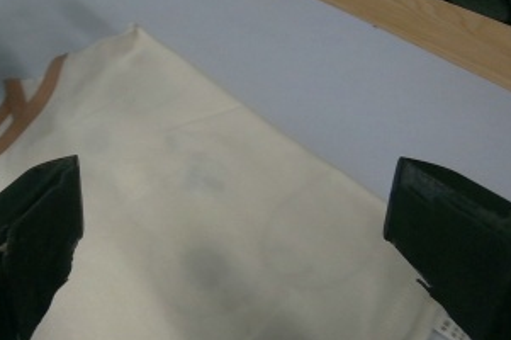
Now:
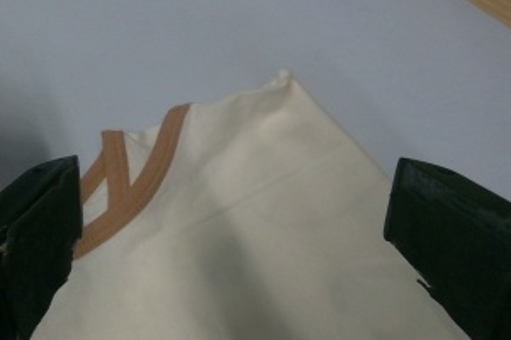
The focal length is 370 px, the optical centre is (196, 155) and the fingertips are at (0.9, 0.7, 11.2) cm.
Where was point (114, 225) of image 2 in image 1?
[4, 147]
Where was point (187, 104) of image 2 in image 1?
[64, 54]
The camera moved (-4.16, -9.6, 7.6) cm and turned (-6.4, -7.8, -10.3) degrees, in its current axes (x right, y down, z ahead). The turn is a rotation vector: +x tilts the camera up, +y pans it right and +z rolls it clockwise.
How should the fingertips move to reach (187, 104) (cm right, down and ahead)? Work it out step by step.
In image 1: (64, 54)
Lens distortion: small
With the camera's turn undone = (64, 54) rotated by (6.4, 7.8, 10.3) degrees = (138, -5)
Shift in y = -5 - 104 = -109 px
Pixels from centre = -5 - 155 = -160 px
Depth = (focal length * move down - pixels from centre * move ahead) / shift = (370 * (-9.6) - (-160) * 7.6) / (-109) = (-3552 - (-1216)) / (-109) = -2336 / (-109) = 21.4 cm
Right of the camera = (x - centre x) * depth / focal length = (187 - 196) * 21.4 / 370 = -0.5 cm
Down from the camera = (y - centre y) * depth / focal length = (104 - 155) * 21.4 / 370 = -2.9 cm
Offset = (right, down, depth) - fingertips = (-0.5, -2.9, 21.4) - (0.9, 0.7, 11.2) = (-1.4, -3.6, 10.2) cm
Between the fingers? no
